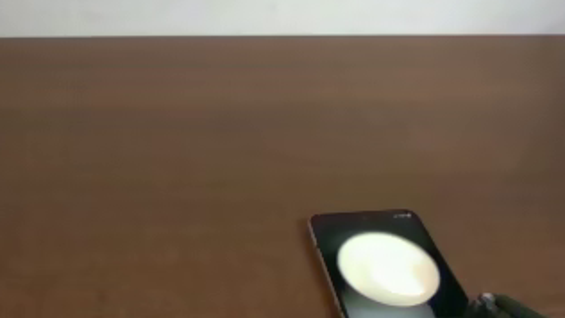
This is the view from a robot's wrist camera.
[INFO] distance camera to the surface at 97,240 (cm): 34.1
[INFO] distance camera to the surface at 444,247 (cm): 37.3
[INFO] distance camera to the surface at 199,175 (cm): 40.4
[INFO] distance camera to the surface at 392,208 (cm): 39.9
